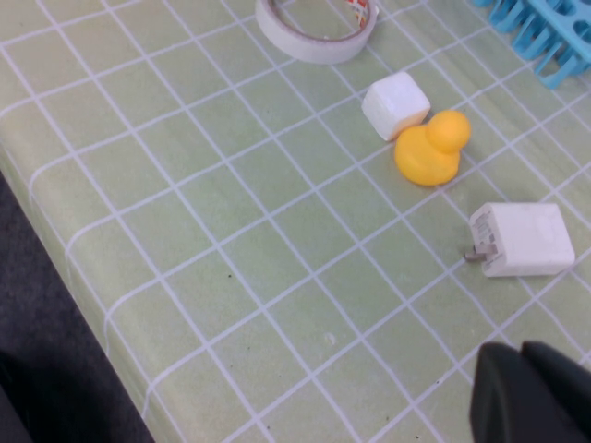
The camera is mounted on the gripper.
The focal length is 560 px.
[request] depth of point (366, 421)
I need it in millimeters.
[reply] 326 millimeters or so.
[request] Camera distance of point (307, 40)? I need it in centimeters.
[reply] Roughly 42.5 centimeters.
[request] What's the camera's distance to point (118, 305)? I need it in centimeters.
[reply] It's 32.4 centimeters away.
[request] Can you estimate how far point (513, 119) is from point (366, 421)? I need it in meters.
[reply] 0.283 meters or so.
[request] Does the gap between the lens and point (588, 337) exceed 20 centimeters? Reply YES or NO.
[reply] YES.
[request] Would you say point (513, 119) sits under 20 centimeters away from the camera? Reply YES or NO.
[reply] NO.
